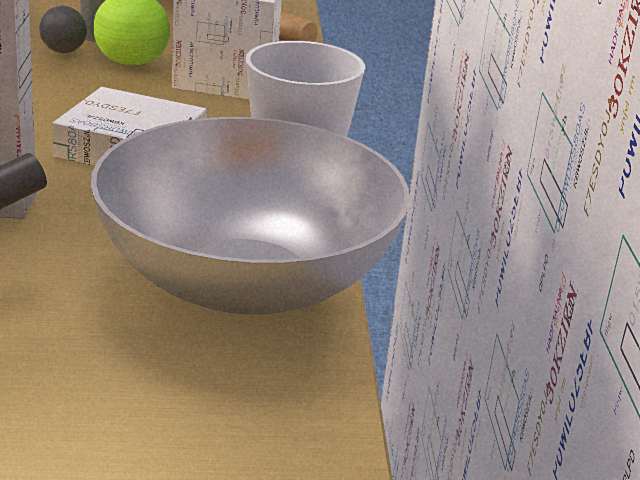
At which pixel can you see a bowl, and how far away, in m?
(249,210), 0.756 m

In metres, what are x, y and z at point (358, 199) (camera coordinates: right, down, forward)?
(0.024, -0.025, 0.734)

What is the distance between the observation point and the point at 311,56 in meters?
0.827

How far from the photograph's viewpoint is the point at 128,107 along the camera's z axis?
0.847m

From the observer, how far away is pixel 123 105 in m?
0.850

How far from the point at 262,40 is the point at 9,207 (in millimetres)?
270

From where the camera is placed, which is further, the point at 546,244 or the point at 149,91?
the point at 149,91

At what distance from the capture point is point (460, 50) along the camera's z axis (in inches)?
45.61

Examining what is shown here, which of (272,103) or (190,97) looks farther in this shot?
(190,97)

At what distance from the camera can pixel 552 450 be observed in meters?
0.787

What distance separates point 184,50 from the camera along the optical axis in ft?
3.072

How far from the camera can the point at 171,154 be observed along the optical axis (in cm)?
74.2

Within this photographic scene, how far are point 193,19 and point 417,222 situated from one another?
51.4 centimetres

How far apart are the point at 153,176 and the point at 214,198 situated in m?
0.044

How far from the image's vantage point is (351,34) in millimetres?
3326

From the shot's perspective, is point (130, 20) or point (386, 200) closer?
point (386, 200)

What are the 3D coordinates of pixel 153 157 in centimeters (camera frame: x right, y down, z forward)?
(-10.4, -5.2, 73.3)

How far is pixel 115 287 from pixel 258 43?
307mm
